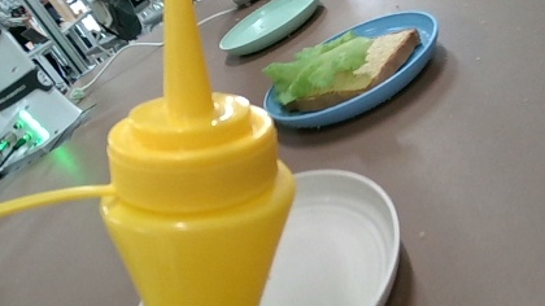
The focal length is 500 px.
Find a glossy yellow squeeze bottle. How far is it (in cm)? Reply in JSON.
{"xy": [196, 211], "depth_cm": 10.1}
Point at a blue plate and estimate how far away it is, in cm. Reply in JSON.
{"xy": [389, 23], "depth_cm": 58.1}
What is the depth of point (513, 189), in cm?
30.7
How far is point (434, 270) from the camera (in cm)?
29.0
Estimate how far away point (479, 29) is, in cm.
49.9
